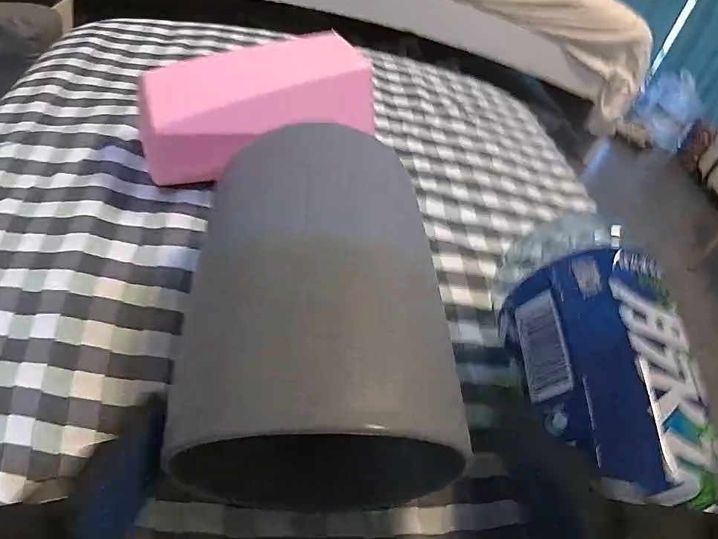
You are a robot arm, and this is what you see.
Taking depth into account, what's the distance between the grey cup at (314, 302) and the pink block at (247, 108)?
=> ~11.1 cm
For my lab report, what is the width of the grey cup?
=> ~6.1 cm
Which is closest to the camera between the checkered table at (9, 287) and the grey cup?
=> the grey cup
